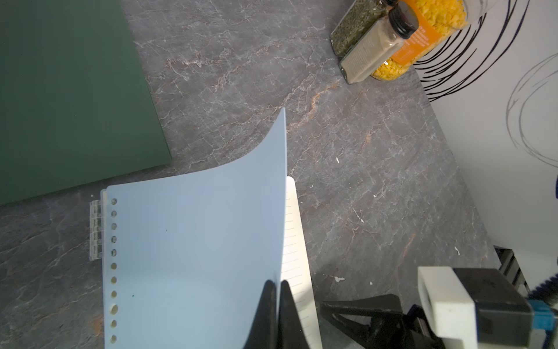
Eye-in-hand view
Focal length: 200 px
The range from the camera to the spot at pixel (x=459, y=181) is 43cm.
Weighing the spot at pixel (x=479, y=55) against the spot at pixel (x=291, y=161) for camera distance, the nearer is the spot at pixel (x=291, y=161).
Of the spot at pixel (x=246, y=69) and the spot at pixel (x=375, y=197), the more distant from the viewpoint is the spot at pixel (x=375, y=197).
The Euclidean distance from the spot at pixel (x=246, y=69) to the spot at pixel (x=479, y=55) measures 51cm.
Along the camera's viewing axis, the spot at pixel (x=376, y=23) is 27cm out.
